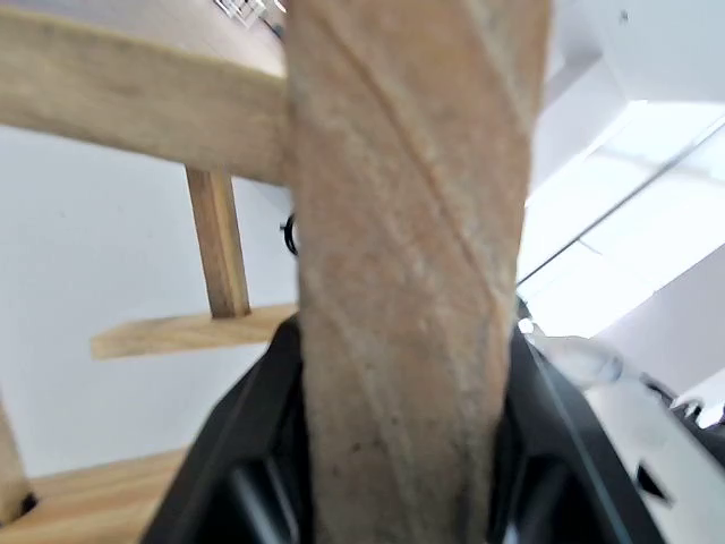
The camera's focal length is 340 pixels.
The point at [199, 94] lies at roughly 6.8cm from the camera.
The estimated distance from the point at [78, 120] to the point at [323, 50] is 5.4cm.
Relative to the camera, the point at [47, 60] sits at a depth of 6.4cm.
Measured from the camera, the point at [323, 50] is 5.4cm away.
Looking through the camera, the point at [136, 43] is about 6.5cm away.
